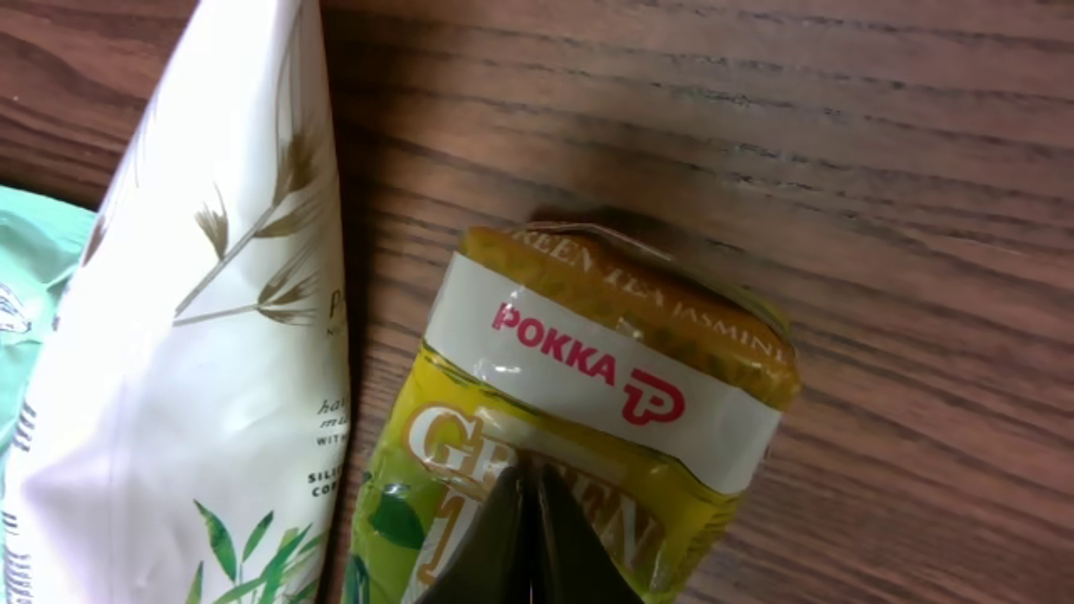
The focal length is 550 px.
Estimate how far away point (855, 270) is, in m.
0.108
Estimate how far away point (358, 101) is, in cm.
11.9
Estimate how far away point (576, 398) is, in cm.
8.5
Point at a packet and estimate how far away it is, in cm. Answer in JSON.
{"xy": [606, 369], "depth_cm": 8.4}
